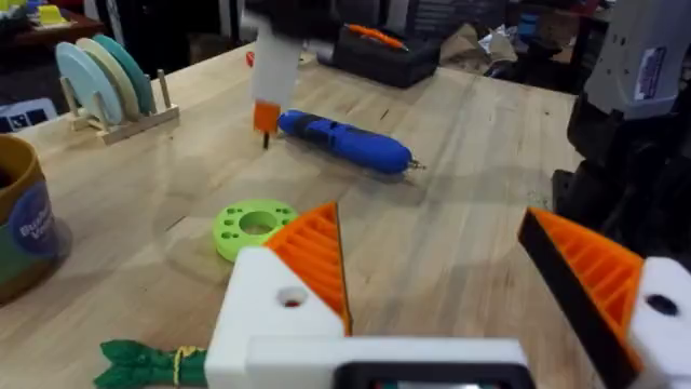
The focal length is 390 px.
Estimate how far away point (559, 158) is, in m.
0.613
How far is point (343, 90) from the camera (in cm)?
77.4
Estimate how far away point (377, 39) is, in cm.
84.2
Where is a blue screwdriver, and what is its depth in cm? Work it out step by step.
Position in the image: (365, 147)
Edges: (346, 158), (356, 127)
Span in pixels = sqrt((356 - 346)**2 + (158 - 127)**2) = 33 px
Physical span ~ 4.4 cm
Depth = focal length * physical span / span in pixels = 390 * 4.4 / 33 = 52.0 cm
